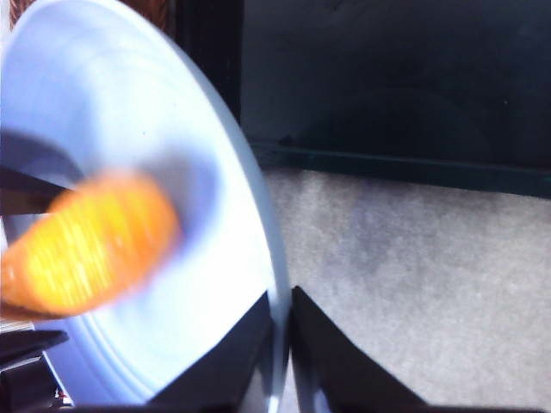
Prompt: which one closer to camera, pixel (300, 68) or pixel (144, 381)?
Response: pixel (144, 381)

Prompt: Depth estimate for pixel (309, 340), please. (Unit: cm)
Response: 8.6

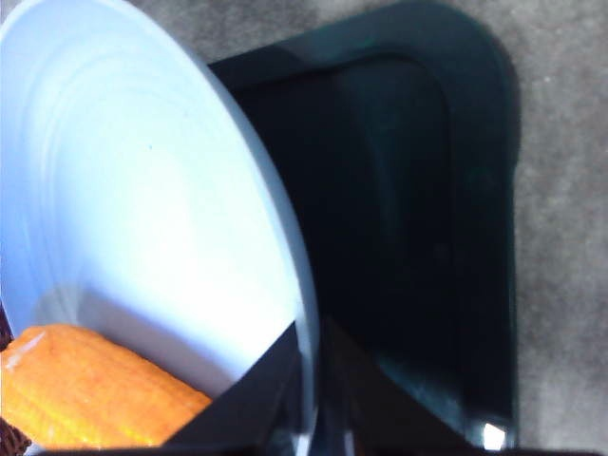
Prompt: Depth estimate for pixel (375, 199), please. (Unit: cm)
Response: 11.7

